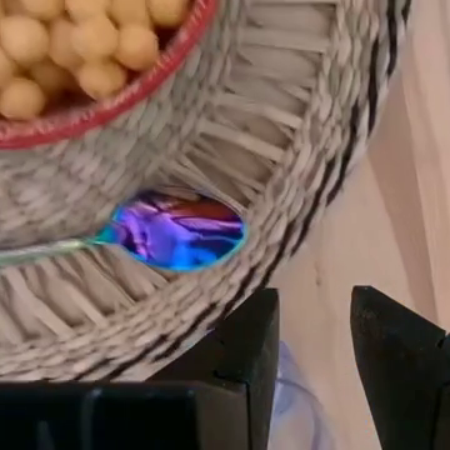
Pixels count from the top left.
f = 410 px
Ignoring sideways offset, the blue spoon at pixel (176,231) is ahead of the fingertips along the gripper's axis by 0.047 meters.
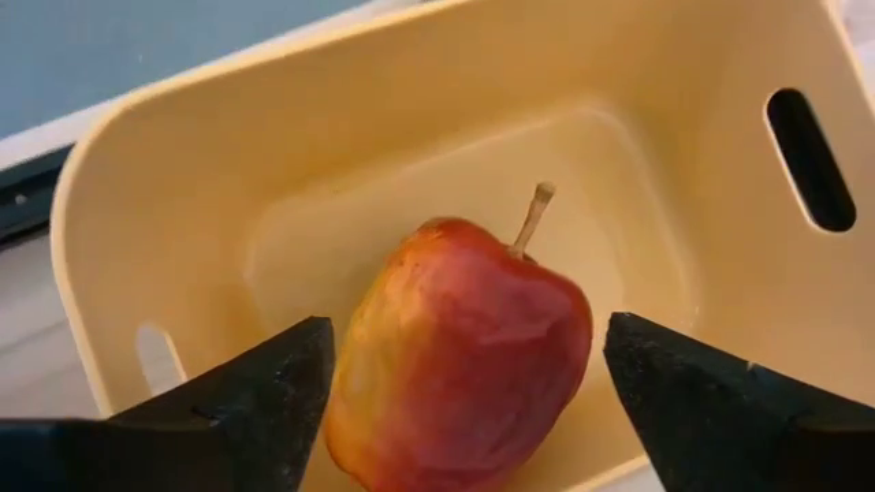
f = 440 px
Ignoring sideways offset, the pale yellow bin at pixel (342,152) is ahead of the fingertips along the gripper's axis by 0.067 meters.
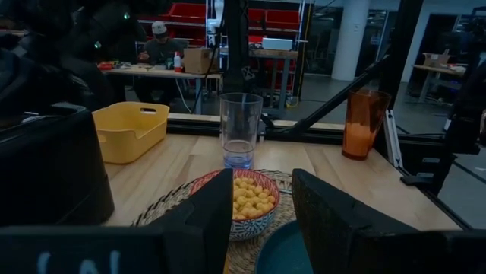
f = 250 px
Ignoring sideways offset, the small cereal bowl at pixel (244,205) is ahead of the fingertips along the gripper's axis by 0.161 meters.
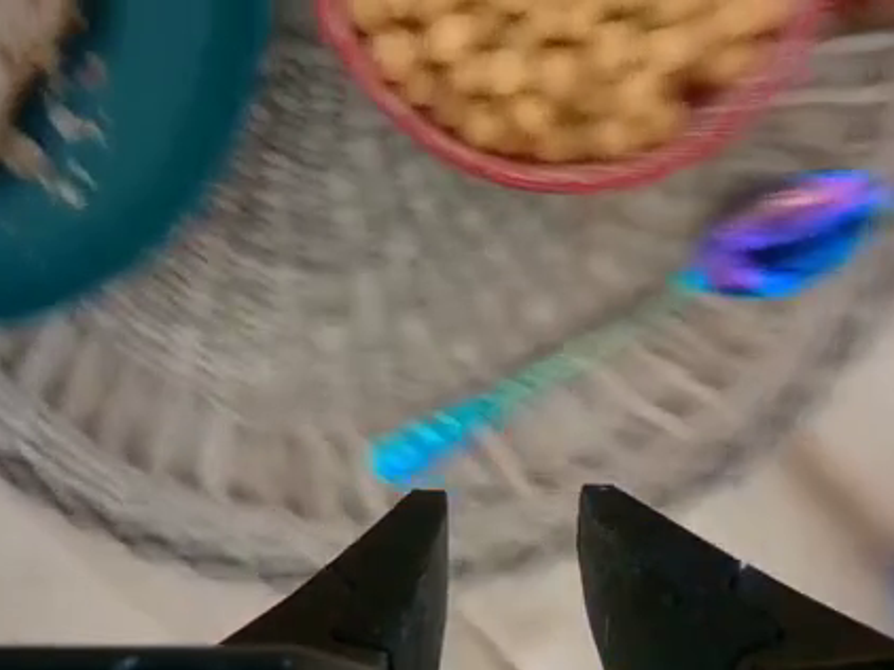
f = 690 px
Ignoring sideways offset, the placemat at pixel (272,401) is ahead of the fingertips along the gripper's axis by 0.120 meters.
